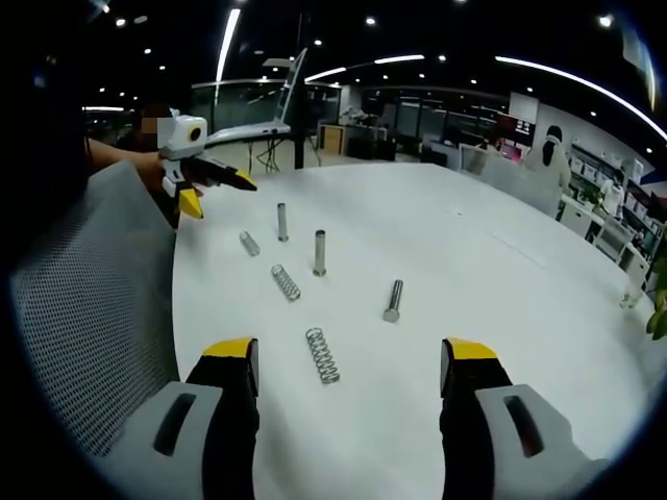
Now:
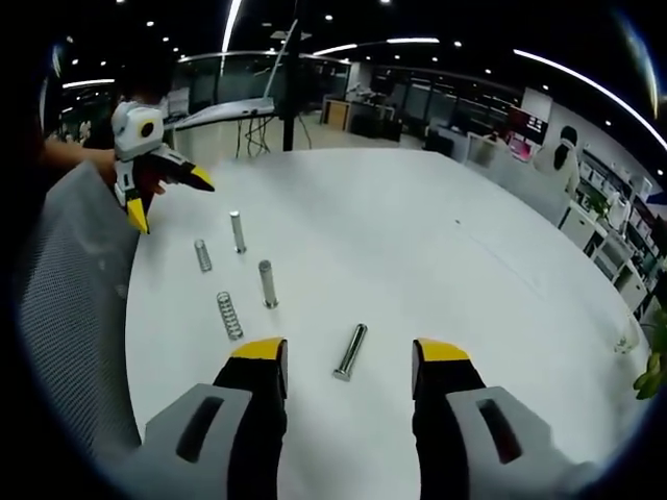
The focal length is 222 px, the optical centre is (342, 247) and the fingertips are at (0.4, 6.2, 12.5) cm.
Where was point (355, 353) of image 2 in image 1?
[398, 298]
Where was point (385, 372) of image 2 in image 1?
[422, 328]
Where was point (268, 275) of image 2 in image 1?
[322, 243]
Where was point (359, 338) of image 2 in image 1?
[398, 289]
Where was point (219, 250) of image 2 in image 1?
[262, 240]
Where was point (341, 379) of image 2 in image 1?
[389, 321]
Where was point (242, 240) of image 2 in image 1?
[285, 229]
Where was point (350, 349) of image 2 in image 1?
[394, 296]
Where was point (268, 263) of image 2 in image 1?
[323, 231]
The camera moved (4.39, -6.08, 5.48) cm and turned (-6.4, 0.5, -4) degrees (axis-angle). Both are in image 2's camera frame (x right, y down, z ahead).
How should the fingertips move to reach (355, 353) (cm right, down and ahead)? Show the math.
Same point in image 1: (398, 298)
Lens distortion: too large to triangulate
Depth ~ 18.2 cm
Right of the camera ~ 1.2 cm
Down from the camera ~ 9.5 cm
Offset = (right, down, depth) - fingertips = (1.2, 9.5, 18.2) - (0.4, 6.2, 12.5) = (0.8, 3.3, 5.7) cm
Would the fingertips close on that exact spot? no
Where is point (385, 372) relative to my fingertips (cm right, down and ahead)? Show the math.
Same point in image 1: (422, 328)
Lens distortion: too large to triangulate
Depth ~ 17.8 cm
Right of the camera ~ 3.9 cm
Down from the camera ~ 11.5 cm
Offset = (right, down, depth) - fingertips = (3.9, 11.5, 17.8) - (0.4, 6.2, 12.5) = (3.5, 5.3, 5.3) cm
Would the fingertips close on that exact spot? no
